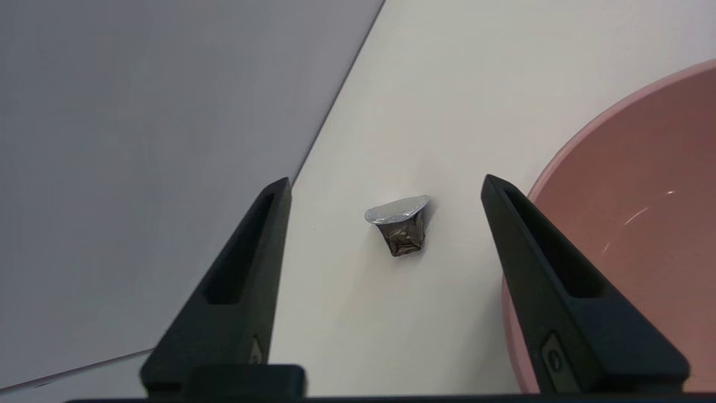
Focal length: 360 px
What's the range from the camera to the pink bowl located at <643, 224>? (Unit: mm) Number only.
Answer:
157
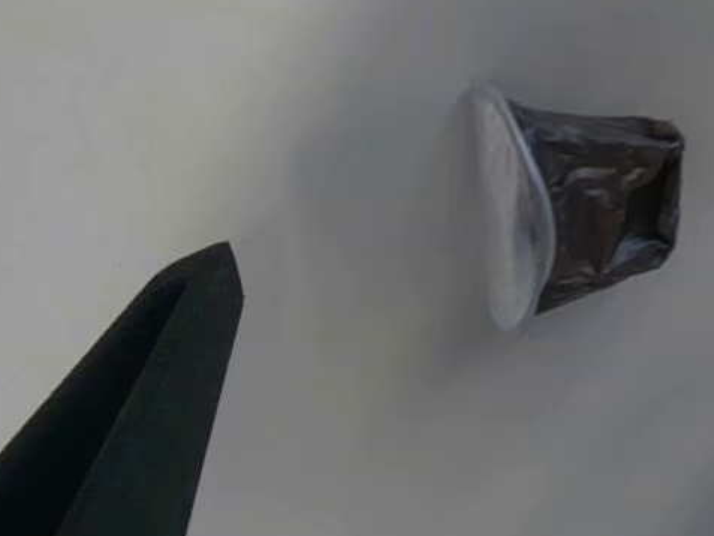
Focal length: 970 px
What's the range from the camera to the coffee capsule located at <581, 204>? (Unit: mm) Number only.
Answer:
121
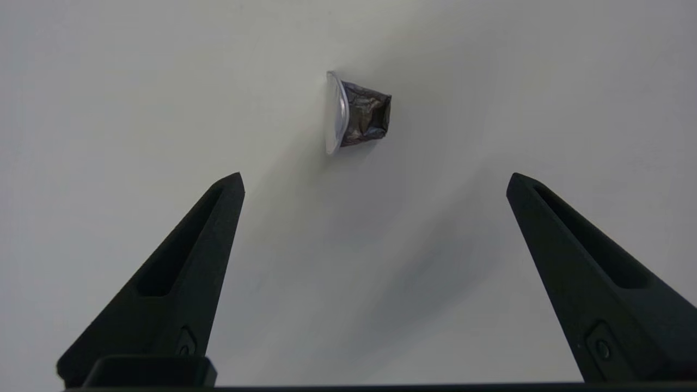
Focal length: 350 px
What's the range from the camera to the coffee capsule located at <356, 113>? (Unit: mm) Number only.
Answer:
142
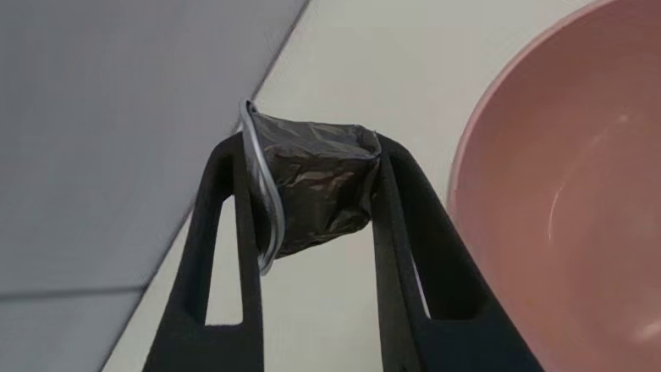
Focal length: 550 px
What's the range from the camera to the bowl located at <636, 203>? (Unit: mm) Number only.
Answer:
229
